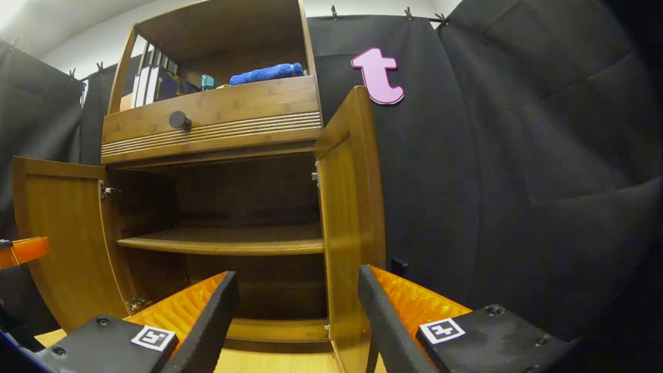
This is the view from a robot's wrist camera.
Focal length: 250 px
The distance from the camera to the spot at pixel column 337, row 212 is 33.0 centimeters.
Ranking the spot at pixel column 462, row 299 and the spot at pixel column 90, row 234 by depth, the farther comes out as the spot at pixel column 462, row 299.
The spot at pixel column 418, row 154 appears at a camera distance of 92.4 centimeters.
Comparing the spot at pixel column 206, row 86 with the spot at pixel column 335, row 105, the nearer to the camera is the spot at pixel column 206, row 86.
